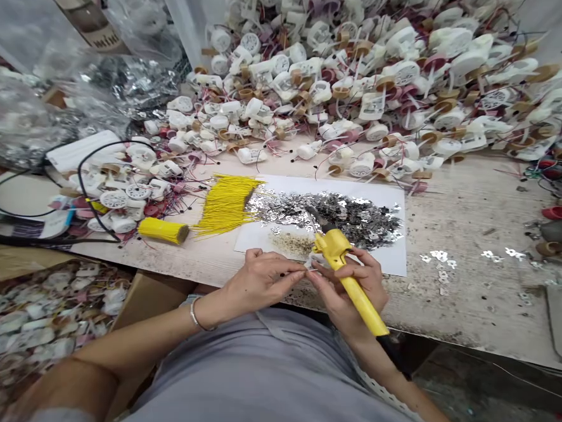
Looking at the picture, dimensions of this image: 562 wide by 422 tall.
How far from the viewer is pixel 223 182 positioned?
0.40 meters

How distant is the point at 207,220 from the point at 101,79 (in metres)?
0.46

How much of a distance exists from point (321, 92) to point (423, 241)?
395mm

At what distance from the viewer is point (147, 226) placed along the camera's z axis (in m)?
0.33

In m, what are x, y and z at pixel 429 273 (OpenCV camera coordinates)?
(0.233, 0.131, 0.343)

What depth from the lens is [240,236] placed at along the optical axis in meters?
0.36

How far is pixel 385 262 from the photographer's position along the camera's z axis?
1.135ft

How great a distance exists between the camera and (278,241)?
35.7 centimetres

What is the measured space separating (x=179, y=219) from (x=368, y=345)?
1.237 ft

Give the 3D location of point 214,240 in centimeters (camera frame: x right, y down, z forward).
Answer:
(-12.7, 7.4, 35.9)

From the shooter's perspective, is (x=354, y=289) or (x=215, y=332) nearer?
(x=354, y=289)

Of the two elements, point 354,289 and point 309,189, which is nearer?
point 354,289

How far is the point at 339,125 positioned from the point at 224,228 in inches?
13.53

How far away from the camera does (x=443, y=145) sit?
38.4cm

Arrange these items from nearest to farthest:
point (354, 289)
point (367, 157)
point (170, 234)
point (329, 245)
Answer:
point (354, 289), point (329, 245), point (170, 234), point (367, 157)

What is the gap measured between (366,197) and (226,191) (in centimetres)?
26.5

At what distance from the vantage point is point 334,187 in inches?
15.79

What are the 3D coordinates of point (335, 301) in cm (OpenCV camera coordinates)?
(6.0, 13.7, 23.3)

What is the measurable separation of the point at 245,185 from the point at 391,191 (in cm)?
28.0

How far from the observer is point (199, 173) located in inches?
16.44

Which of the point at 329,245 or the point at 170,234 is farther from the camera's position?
the point at 170,234

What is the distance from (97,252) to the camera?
0.35 meters

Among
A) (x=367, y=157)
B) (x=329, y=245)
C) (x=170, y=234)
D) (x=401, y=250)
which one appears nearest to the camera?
(x=329, y=245)
